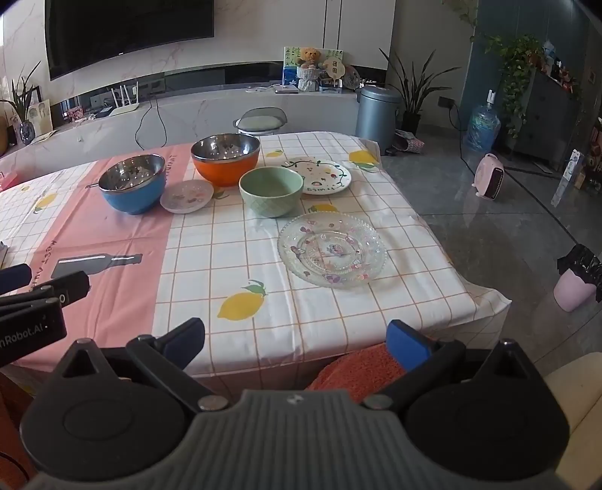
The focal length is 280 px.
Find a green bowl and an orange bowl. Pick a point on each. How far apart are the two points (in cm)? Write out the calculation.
Green bowl: at (272, 200), depth ≈ 37.2 cm
Orange bowl: at (225, 170), depth ≈ 43.6 cm
Difference across the image ≈ 10.6 cm
Depth difference = 43.6 - 37.2 = 6.4 cm
Distance = √(difference across the image² + depth difference²) = √(10.6² + 6.4²) = 12.4 cm
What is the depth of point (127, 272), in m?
0.330
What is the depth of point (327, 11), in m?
1.268
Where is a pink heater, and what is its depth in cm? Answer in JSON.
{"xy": [489, 183], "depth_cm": 122.3}
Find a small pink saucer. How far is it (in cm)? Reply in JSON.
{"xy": [186, 196], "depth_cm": 45.5}
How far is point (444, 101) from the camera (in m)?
1.807
